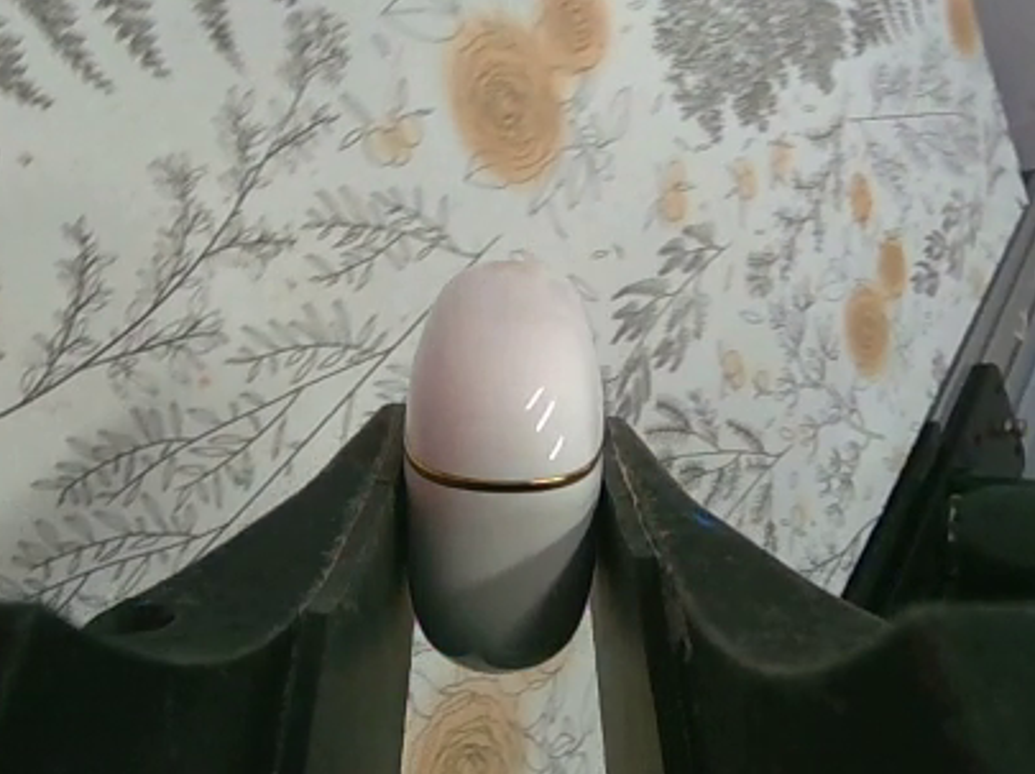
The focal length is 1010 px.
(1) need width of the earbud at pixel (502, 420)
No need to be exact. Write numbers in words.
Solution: Two centimetres
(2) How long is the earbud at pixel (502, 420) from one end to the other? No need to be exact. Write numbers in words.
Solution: Five centimetres
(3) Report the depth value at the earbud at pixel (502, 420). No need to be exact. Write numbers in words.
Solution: Eleven centimetres
